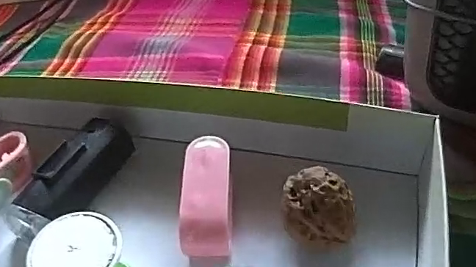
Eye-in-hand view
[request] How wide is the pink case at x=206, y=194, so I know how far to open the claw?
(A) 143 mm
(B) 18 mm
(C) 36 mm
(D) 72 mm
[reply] (B) 18 mm
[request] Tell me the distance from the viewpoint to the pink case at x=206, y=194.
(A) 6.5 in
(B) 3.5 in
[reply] (A) 6.5 in
